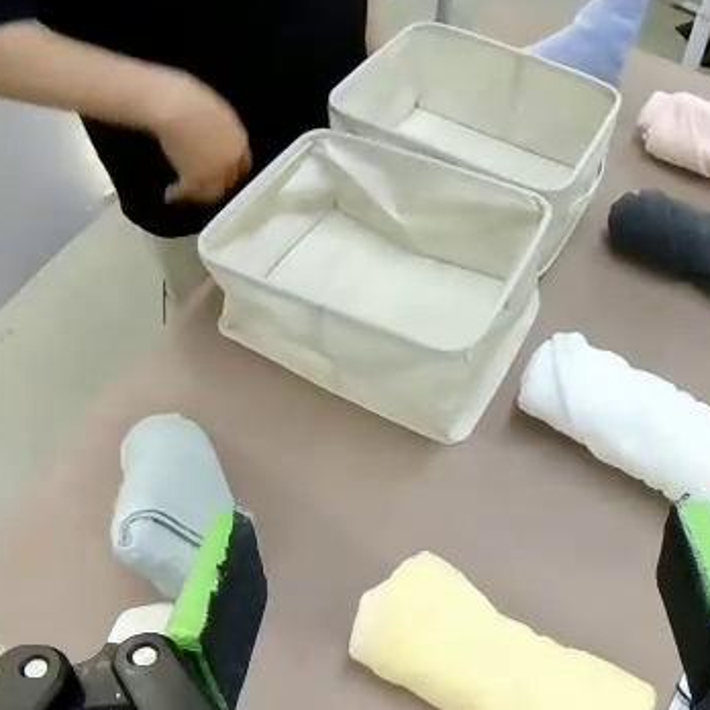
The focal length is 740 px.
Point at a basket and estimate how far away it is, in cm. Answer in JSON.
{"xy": [374, 266], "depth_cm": 79.2}
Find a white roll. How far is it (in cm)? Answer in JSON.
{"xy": [641, 425], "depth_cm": 62.6}
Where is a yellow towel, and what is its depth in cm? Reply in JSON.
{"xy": [429, 633], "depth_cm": 51.1}
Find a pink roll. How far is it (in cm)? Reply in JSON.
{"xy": [686, 133], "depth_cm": 90.3}
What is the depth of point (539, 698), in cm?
48.6
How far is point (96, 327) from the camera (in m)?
1.79
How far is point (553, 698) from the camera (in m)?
0.49
